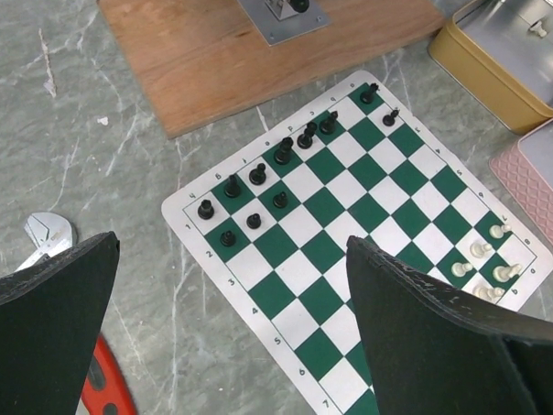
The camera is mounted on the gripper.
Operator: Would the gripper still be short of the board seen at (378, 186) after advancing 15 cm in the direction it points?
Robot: yep
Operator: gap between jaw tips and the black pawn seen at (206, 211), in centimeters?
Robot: The gap is 26.6 cm.
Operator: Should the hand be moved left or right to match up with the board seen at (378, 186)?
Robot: Pretty sure it's right.
